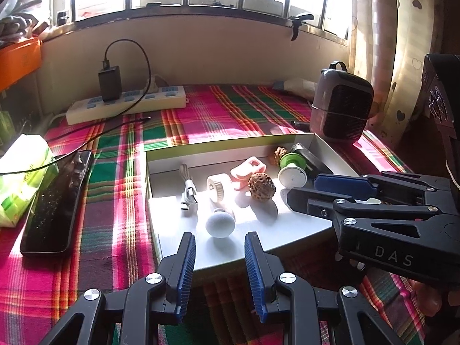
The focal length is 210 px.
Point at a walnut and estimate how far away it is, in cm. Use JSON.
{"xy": [261, 186], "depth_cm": 20.8}
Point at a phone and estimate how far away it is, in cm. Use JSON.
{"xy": [53, 211], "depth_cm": 17.6}
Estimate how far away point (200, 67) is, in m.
0.471
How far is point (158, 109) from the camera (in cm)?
37.3
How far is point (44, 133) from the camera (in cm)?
31.4
